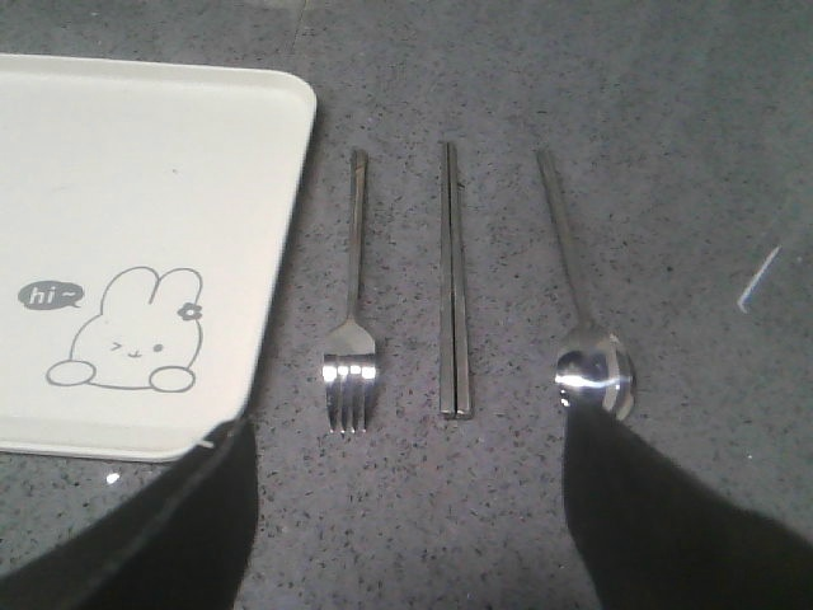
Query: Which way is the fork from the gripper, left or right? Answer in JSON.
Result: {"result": "left"}
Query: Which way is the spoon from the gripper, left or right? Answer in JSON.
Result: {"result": "right"}
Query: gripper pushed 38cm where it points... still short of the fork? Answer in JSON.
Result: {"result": false}
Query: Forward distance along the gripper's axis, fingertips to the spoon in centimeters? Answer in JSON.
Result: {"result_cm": 17.0}
